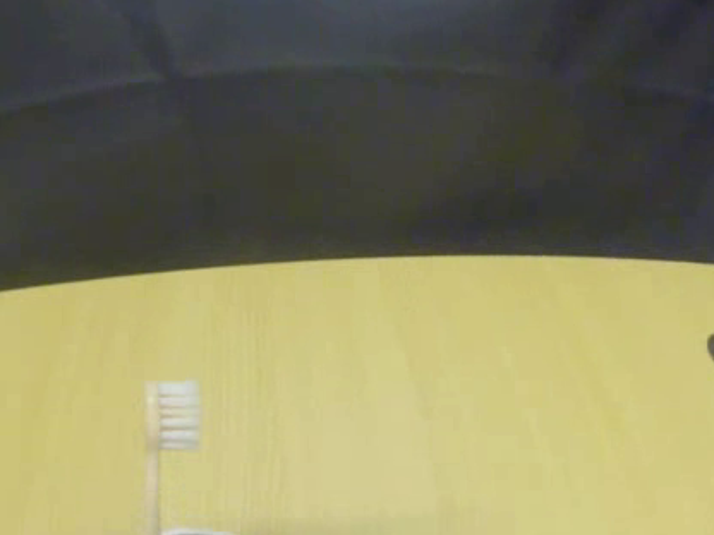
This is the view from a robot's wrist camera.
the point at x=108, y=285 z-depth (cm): 50.0
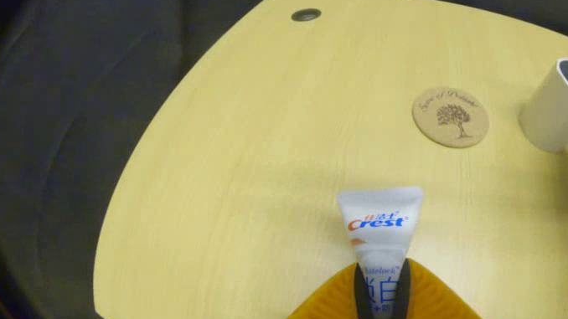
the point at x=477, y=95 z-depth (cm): 26.6
